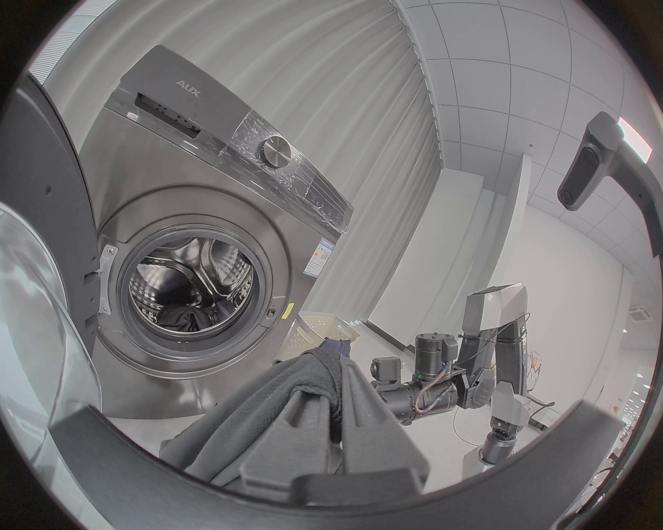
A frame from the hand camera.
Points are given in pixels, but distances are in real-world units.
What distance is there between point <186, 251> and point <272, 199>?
distance from point <186, 251> to point <272, 199> is roughly 15.2in
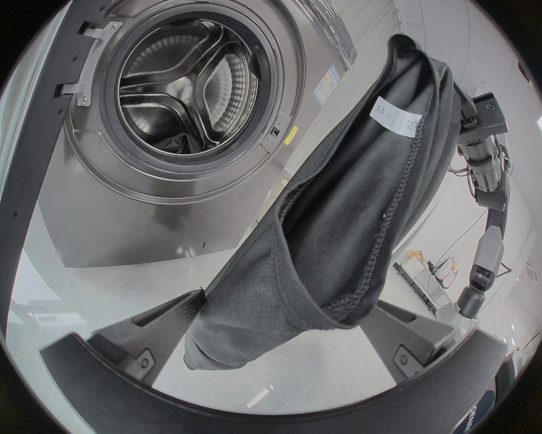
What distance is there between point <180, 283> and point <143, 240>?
distance from point <180, 283> to point <143, 240> is roughly 6.8in
